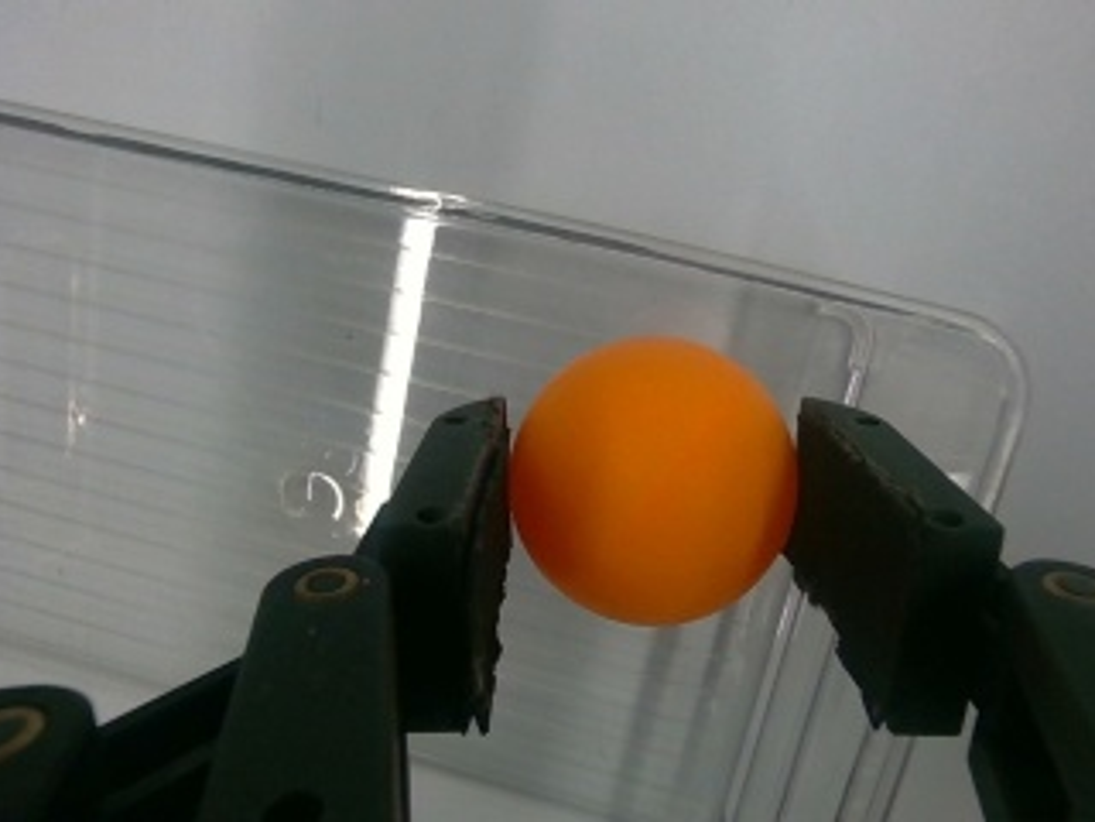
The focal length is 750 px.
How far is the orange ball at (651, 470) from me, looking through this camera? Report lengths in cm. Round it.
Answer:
Estimated at 8 centimetres.
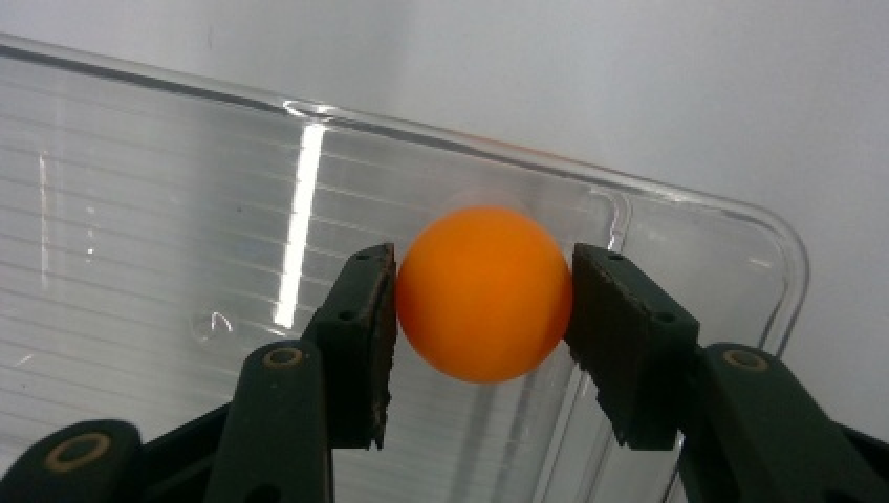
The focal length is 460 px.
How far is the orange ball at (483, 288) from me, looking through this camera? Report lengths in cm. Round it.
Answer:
Estimated at 8 centimetres.
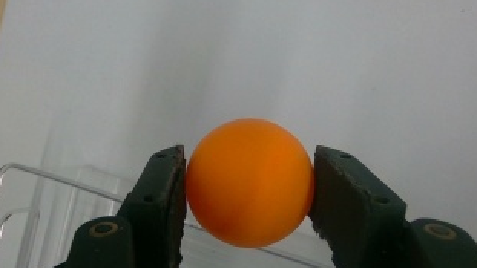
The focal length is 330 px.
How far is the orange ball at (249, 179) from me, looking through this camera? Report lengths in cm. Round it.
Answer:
Estimated at 8 centimetres.
